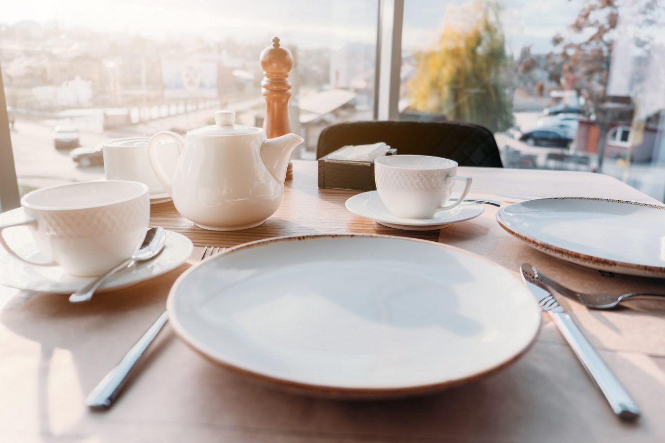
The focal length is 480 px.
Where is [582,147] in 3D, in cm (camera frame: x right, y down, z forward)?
(117, -35, 224)

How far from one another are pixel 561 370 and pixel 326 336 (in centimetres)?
16

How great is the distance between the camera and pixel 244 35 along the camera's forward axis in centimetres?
203

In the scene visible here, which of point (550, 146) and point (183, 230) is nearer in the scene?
point (183, 230)

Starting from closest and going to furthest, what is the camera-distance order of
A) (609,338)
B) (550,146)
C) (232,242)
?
(609,338) < (232,242) < (550,146)

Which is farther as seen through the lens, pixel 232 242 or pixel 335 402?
pixel 232 242

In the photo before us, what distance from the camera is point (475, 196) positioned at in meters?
0.82

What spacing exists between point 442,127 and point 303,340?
3.55ft

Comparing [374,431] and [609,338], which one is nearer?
[374,431]

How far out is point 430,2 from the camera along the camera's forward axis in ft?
6.80

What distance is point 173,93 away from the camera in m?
2.00

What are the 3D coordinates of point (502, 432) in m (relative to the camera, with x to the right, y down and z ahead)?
(0.10, 0.12, 0.27)

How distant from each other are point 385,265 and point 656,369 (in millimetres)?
223

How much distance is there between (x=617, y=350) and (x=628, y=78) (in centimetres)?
223

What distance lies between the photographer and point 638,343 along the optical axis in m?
0.37

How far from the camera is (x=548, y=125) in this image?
222 cm

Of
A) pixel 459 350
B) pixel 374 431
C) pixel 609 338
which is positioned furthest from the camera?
pixel 609 338

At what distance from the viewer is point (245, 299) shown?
39 centimetres

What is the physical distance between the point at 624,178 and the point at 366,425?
97.5 inches

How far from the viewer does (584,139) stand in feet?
7.32

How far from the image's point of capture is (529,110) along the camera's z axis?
220cm

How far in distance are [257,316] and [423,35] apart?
201cm

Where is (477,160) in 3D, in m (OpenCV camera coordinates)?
(0.39, -0.17, 1.29)
